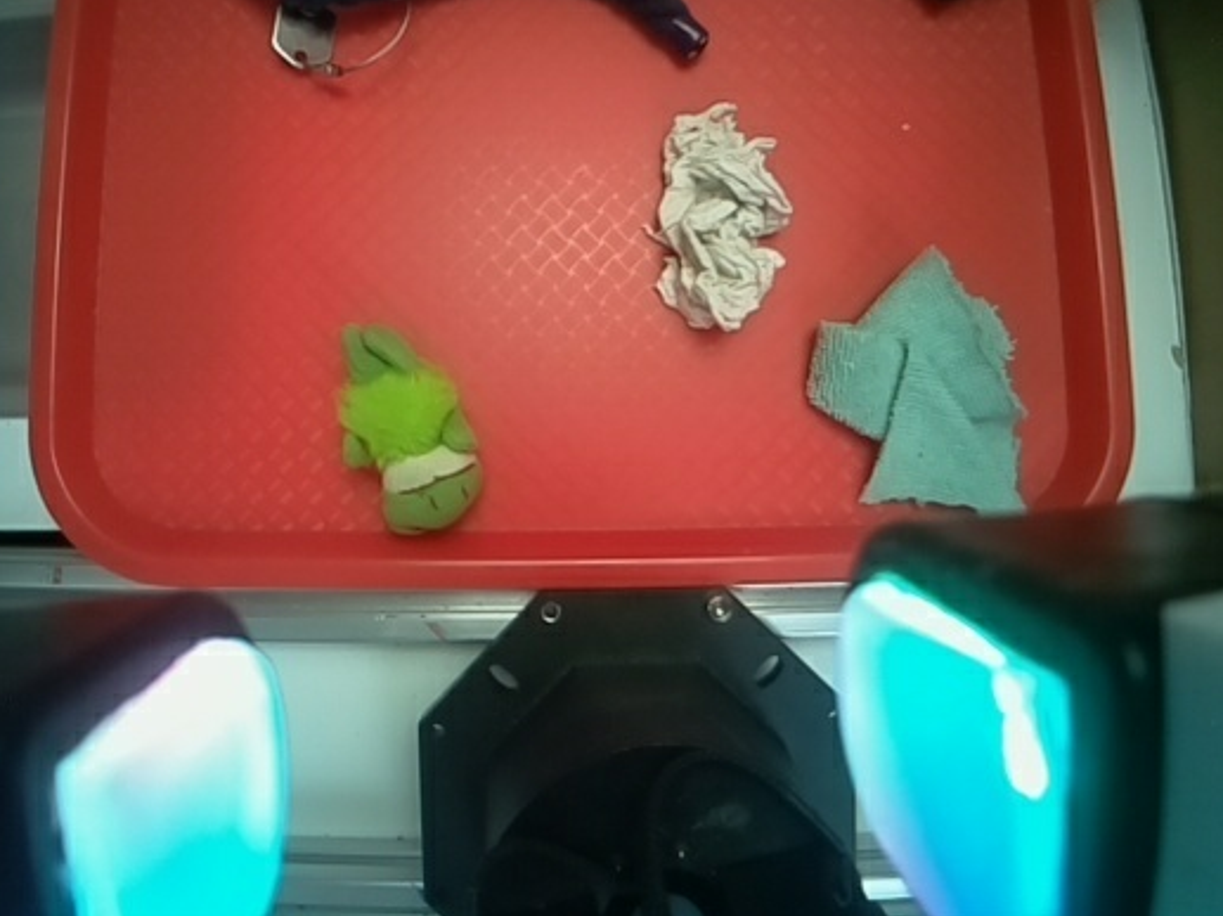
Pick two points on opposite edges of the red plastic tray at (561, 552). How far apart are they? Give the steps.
Physical span: about 40.6 cm
Opposite edges: (42, 207), (1111, 189)
Span in the image = sqrt((1111 - 42)^2 + (207 - 189)^2) = 1069 px
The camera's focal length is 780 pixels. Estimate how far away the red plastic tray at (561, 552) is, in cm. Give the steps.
Depth = focal length * physical span / span in the image = 780 * 40.6 / 1069 = 29.6 cm
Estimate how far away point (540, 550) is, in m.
0.274
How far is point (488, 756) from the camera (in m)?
0.251
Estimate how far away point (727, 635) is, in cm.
26.4
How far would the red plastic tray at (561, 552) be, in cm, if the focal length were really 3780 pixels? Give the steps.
Depth = focal length * physical span / span in the image = 3780 * 40.6 / 1069 = 143.6 cm
